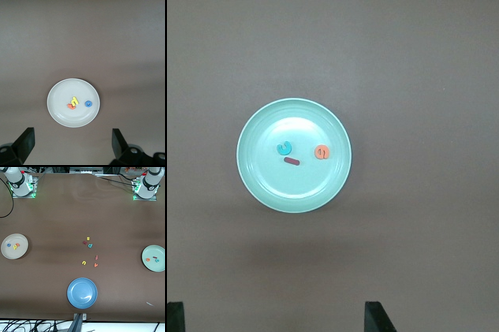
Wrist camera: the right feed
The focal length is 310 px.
What would you say the width of the green plate at pixel column 268, row 175 is, in cm? Tell me briefly.
Probably around 19.9 cm.
